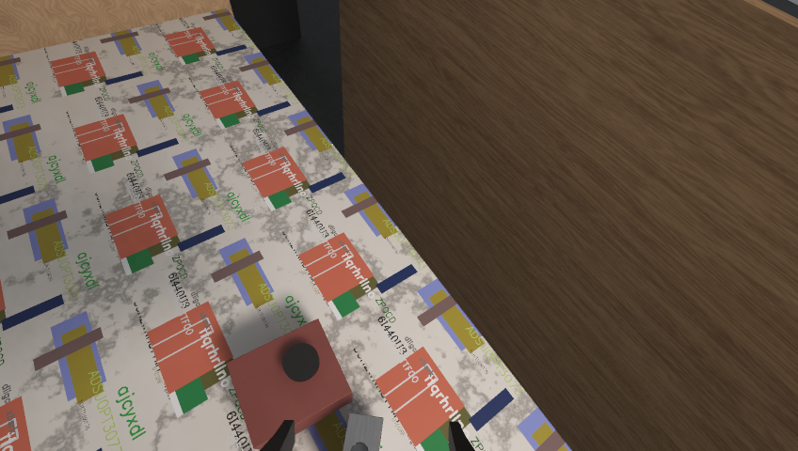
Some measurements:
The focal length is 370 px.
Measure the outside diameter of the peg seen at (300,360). 0.036 m.
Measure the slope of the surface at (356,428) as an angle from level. 0°.
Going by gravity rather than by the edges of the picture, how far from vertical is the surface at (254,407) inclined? 90°.
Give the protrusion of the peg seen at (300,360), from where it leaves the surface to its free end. 0.013 m.
